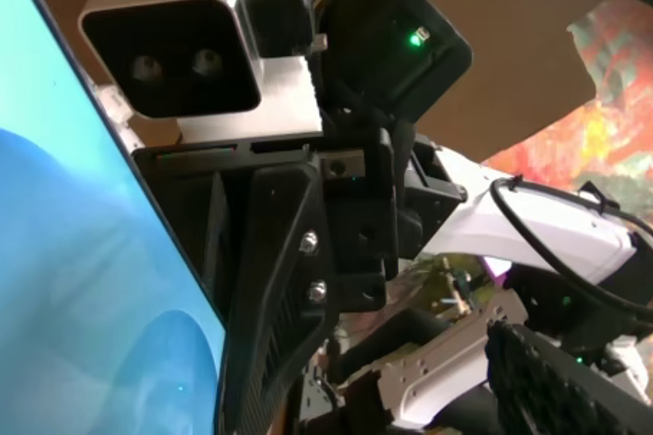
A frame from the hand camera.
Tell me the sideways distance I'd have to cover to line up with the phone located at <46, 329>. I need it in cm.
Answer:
3.4 cm left
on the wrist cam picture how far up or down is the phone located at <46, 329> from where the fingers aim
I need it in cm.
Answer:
3.0 cm up
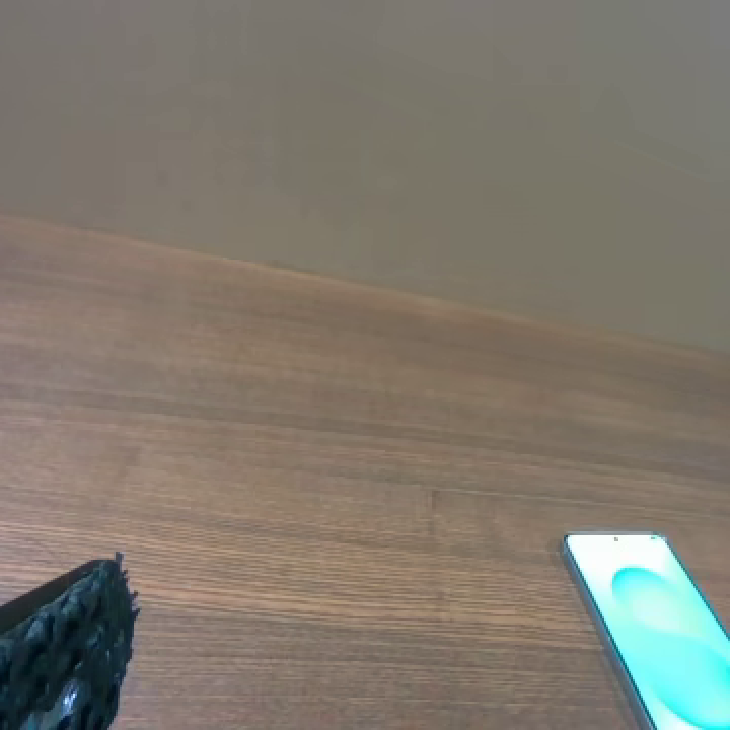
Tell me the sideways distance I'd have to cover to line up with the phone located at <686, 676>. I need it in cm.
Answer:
11.4 cm right
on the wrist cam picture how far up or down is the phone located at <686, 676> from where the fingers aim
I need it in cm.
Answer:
19.9 cm down
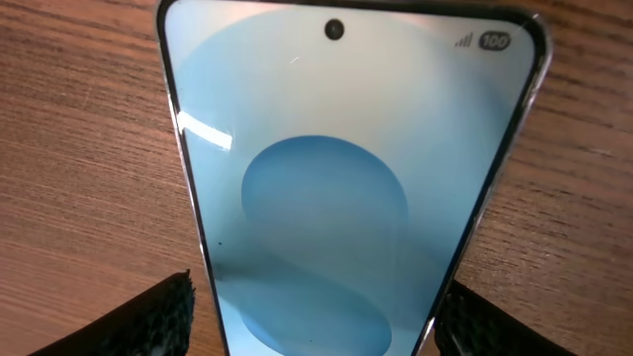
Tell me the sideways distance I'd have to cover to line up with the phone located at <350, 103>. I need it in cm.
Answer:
0.8 cm right
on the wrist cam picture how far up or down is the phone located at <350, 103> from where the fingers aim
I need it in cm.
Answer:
5.8 cm up
